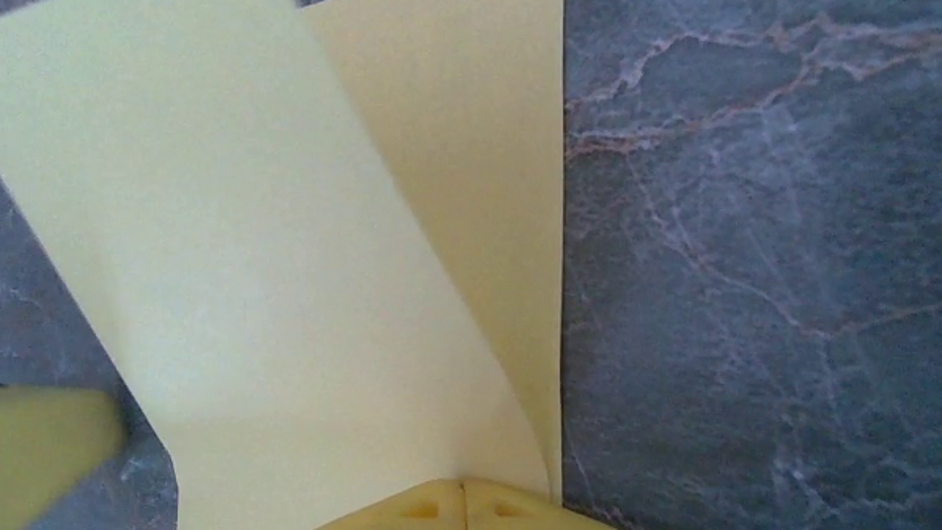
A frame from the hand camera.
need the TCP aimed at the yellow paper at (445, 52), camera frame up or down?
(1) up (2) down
(1) up
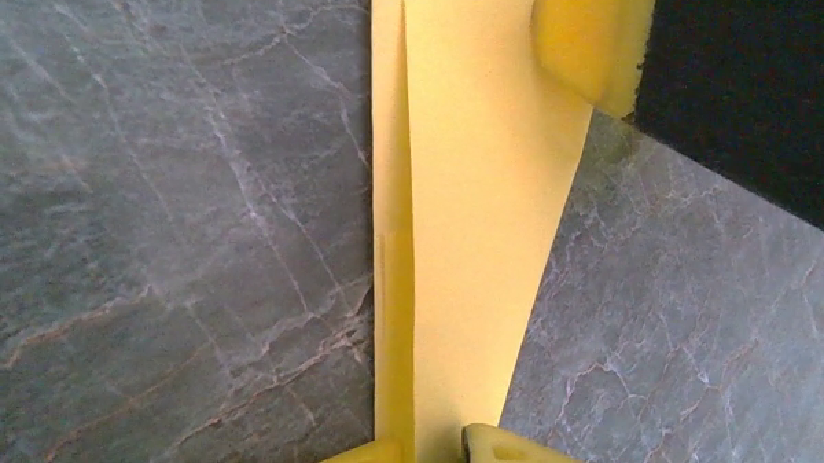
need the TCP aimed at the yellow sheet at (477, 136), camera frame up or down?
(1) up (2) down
(1) up
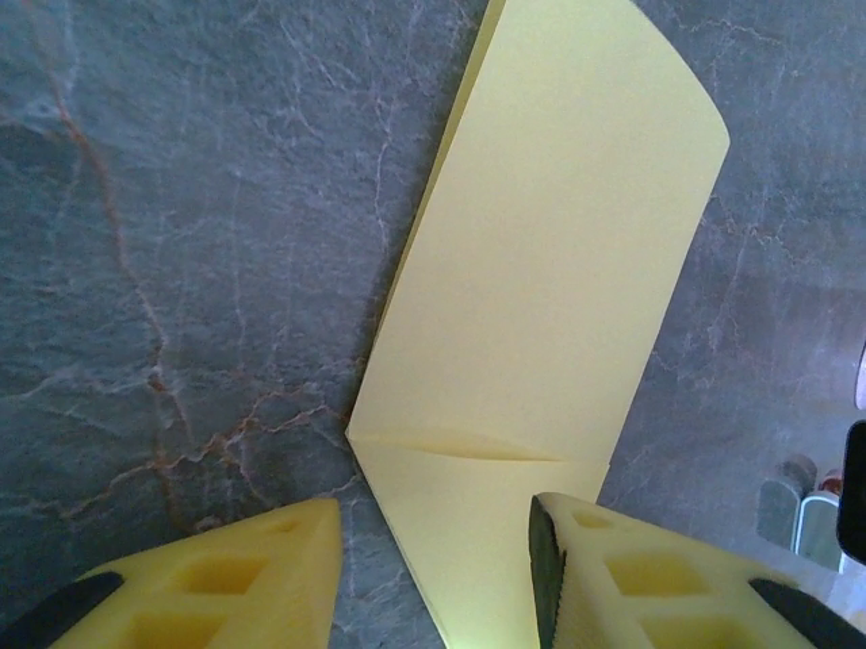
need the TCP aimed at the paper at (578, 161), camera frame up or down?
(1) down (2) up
(2) up
